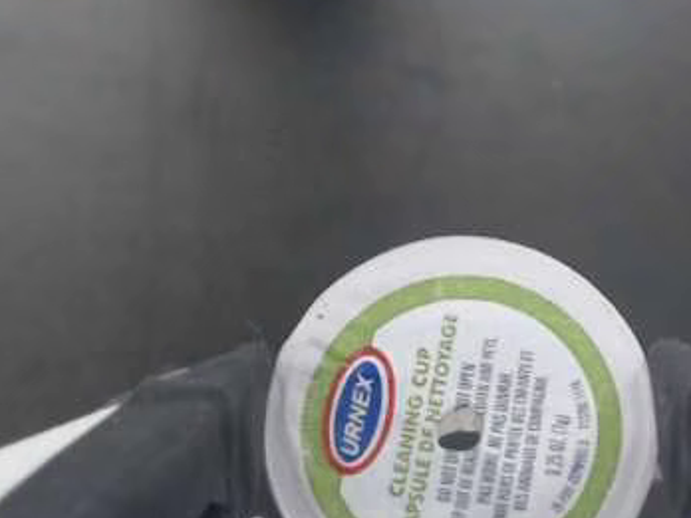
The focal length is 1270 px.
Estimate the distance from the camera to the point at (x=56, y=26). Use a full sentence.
As far as I can tell, the point at (x=56, y=26) is 42.5cm from the camera.
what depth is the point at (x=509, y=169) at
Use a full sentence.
The point at (x=509, y=169) appears at a camera distance of 37.9cm.
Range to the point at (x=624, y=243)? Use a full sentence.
From the viewpoint of this photo, the point at (x=624, y=243) is 36.1cm away.
